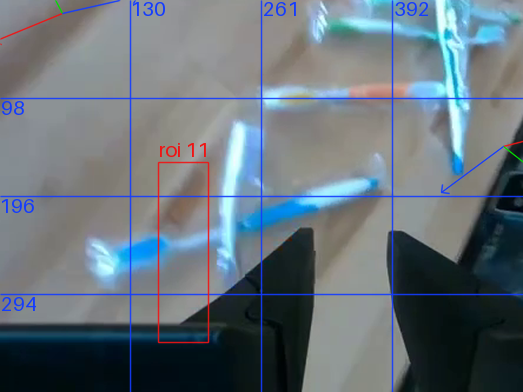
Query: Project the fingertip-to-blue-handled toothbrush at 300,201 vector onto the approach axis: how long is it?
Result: about 13.5 cm
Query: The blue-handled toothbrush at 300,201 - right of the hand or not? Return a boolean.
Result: false
